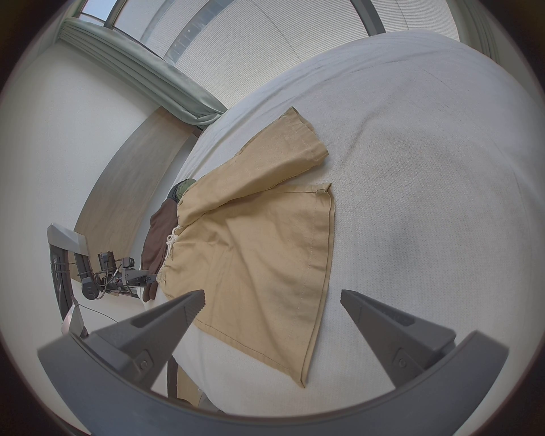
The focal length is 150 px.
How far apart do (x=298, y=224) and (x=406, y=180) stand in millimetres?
139

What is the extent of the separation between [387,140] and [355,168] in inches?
2.56

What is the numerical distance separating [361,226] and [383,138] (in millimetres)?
132

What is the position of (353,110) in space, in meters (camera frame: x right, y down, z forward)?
(0.149, -0.198, 0.210)

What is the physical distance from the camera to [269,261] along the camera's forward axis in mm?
193

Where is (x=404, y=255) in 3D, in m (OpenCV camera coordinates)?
(0.121, 0.034, 0.104)

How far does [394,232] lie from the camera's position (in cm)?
11.7

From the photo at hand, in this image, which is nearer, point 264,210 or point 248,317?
point 248,317

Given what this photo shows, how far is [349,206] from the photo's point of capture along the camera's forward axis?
157mm

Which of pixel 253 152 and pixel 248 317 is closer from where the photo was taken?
pixel 248 317

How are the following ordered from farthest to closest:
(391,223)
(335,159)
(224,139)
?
(224,139), (335,159), (391,223)

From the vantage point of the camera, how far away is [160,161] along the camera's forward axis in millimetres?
897

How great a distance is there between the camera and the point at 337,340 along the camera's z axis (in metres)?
0.108

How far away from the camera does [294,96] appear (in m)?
0.376

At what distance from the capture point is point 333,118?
0.756ft

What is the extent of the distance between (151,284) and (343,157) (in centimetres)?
67.0

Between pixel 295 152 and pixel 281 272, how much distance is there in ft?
0.564

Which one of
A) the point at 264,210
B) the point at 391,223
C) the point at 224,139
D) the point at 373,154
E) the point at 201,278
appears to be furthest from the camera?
the point at 224,139

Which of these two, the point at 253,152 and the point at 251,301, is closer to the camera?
the point at 251,301

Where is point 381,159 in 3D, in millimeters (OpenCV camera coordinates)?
(137, -73, 149)

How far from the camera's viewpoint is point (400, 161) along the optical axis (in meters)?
0.133

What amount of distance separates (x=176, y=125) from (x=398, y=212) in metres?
1.541

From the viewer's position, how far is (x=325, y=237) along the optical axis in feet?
0.526
